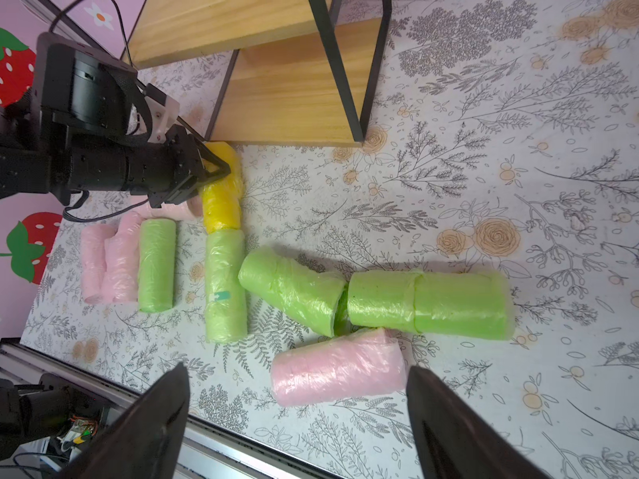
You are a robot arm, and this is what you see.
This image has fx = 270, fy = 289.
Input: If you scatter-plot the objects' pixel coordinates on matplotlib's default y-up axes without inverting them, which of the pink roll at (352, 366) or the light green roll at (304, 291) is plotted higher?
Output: the pink roll
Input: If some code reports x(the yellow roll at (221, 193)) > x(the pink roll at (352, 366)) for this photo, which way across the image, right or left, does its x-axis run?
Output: left
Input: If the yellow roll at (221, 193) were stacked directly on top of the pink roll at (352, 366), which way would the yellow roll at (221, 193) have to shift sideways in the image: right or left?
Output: right
